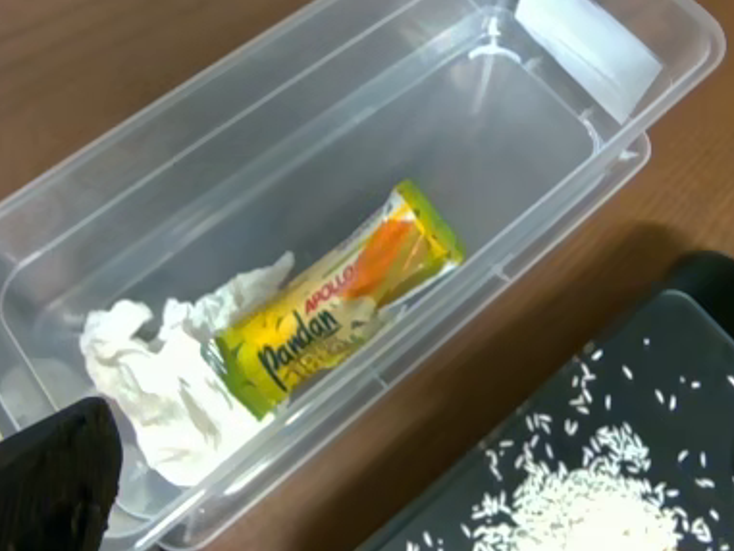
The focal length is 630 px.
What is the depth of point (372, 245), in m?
0.318
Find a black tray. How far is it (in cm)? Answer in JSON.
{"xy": [713, 345], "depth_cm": 32.3}
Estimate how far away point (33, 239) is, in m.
0.246
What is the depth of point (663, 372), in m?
0.316
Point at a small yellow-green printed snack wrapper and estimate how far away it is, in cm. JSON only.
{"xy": [297, 336], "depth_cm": 29.6}
